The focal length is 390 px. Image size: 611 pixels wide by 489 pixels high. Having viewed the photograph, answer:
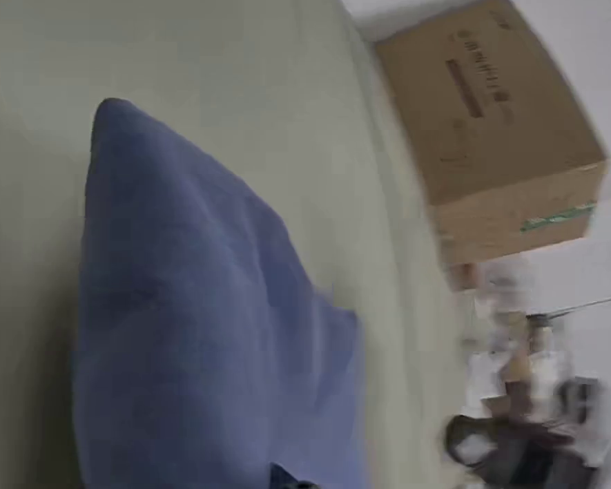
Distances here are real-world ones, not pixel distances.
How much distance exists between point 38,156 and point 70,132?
2.0 cm

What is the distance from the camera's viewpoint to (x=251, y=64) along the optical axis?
0.981 ft

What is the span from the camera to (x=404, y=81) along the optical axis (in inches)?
43.71

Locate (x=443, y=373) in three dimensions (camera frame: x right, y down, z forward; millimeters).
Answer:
(248, 210, 641)

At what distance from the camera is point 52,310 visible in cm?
10.4

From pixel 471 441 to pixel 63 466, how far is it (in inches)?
10.28

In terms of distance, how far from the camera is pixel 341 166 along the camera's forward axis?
40.8 centimetres

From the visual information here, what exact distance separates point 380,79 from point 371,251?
0.736 m

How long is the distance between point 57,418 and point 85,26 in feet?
0.578

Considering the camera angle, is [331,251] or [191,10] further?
[331,251]

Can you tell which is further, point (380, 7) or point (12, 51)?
point (380, 7)

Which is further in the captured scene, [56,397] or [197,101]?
[197,101]

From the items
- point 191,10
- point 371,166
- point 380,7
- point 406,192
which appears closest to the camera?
point 191,10

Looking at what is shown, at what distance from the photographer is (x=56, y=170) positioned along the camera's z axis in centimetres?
12.1

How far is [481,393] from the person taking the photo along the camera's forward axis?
93.8 cm

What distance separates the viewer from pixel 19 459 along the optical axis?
0.078 metres

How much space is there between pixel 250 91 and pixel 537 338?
2914 millimetres

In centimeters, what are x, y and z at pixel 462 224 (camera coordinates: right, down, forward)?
(44.0, -6.4, 106.7)

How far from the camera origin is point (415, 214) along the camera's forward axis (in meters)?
0.740

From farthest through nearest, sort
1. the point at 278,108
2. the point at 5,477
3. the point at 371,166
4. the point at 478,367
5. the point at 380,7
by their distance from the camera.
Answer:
the point at 380,7 > the point at 478,367 > the point at 371,166 > the point at 278,108 > the point at 5,477

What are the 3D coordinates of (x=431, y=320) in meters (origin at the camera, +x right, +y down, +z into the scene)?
(0.209, 0.116, 0.620)

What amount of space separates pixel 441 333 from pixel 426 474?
291mm

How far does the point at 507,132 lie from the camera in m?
0.922
